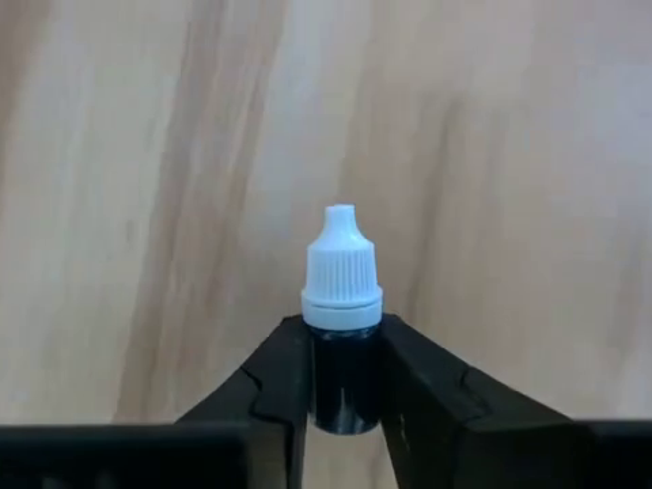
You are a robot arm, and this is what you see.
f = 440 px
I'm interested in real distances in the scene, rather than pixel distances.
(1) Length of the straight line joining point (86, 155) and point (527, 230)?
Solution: 11.6 centimetres.
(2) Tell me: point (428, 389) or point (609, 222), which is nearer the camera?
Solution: Point (428, 389).
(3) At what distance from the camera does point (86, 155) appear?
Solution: 10.3 centimetres.
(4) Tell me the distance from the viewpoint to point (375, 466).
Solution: 11.6 centimetres.
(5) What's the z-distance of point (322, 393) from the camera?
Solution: 9.2 centimetres.
